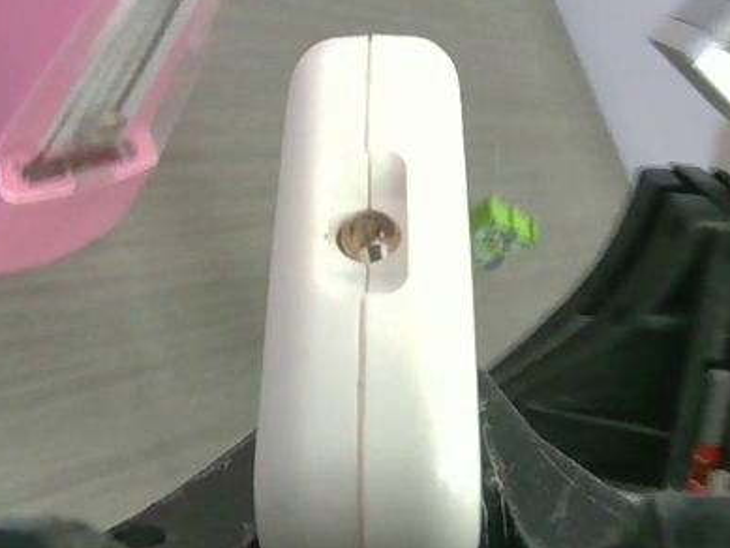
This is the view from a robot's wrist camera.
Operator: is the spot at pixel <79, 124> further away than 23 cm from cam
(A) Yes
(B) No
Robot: A
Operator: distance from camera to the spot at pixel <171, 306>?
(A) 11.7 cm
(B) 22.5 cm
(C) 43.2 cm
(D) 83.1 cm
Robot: C
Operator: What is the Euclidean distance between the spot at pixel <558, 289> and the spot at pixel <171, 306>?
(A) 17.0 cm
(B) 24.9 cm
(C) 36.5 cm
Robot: C
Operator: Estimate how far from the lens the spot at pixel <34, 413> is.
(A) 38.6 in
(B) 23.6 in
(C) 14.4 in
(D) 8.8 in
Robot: C
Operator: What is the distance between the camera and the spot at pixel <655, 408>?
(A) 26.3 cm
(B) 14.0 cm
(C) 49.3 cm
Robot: A
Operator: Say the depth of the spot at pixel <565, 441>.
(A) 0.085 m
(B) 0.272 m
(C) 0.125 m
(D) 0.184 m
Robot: B
